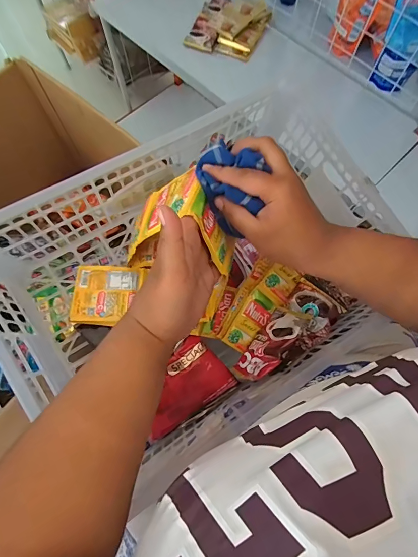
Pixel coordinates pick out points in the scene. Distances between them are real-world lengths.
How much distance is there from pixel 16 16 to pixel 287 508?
9.420ft

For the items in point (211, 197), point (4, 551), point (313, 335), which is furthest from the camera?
point (313, 335)

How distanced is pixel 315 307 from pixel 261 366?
104 millimetres

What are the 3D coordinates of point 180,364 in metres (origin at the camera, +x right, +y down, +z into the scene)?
(-0.036, 0.107, 0.409)

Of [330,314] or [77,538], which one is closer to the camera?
[77,538]

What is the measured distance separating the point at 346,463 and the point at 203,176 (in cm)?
25.6

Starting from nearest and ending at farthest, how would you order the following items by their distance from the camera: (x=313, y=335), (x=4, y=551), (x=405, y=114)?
(x=4, y=551) → (x=313, y=335) → (x=405, y=114)

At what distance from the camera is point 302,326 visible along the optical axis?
0.378 m

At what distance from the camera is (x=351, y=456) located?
170 millimetres

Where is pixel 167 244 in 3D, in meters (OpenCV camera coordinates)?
(-0.032, -0.025, 0.251)

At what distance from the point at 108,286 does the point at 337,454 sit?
33.2 centimetres

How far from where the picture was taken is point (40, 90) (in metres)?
0.641

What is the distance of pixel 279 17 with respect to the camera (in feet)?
2.850

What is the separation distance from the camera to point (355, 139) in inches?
37.26

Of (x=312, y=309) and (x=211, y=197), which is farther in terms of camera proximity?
(x=312, y=309)

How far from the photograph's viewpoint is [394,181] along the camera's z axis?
0.939 metres

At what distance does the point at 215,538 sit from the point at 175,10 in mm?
1339

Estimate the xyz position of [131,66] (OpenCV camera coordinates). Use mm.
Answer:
(-277, -759, 1198)

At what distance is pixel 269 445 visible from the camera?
0.202 m

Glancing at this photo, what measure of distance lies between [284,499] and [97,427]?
0.139m

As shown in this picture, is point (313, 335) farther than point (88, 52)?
No

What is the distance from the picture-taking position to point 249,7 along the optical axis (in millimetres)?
858

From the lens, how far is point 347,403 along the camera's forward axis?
20.9 cm
